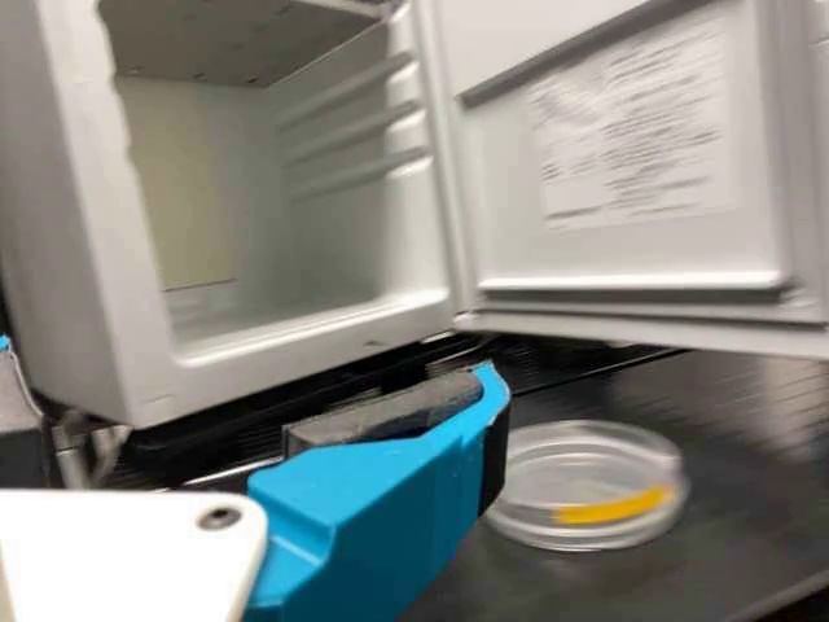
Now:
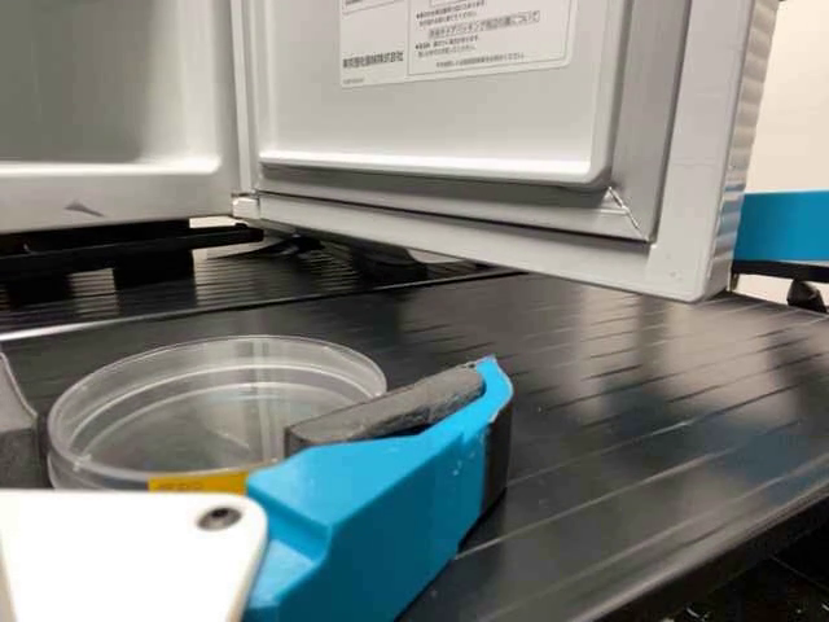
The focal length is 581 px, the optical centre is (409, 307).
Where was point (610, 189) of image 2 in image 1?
[793, 290]
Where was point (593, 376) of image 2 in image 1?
[802, 427]
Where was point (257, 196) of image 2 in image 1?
[475, 313]
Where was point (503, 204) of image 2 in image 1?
[700, 306]
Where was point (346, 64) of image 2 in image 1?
[549, 217]
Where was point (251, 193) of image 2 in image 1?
[469, 311]
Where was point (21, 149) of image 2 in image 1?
[283, 299]
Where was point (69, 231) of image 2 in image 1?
[360, 359]
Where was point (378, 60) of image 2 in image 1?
[576, 213]
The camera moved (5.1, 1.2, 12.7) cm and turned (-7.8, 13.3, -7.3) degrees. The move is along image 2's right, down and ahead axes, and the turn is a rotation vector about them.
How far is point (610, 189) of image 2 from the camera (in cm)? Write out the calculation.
Match in image 1: (793, 290)
Lens distortion: small
Corrected for the turn = (793, 290) rotated by (7.8, -13.3, 7.3) degrees = (628, 252)
Shift in y = 252 - 189 = 63 px
Pixels from centre = 252 - 307 = -55 px
Depth = (focal length · move down - pixels from centre · move ahead) / shift = (581 · 1.2 - (-55) · 12.7) / 63 = (697.2 - (-698.5)) / 63 = 1395.7 / 63 = 22.2 cm
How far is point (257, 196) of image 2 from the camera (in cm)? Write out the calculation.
Match in image 1: (475, 313)
Lens distortion: small
Corrected for the turn = (475, 313) rotated by (7.8, -13.3, 7.3) degrees = (343, 233)
Shift in x = 343 - 257 = 86 px
Pixels from centre = 343 - 409 = -66 px
Depth = (focal length · move right - pixels from centre · move ahead) / shift = (581 · 5.1 - (-66) · 12.7) / 86 = (2963.1 - (-838.2)) / 86 = 3801.3 / 86 = 44.2 cm
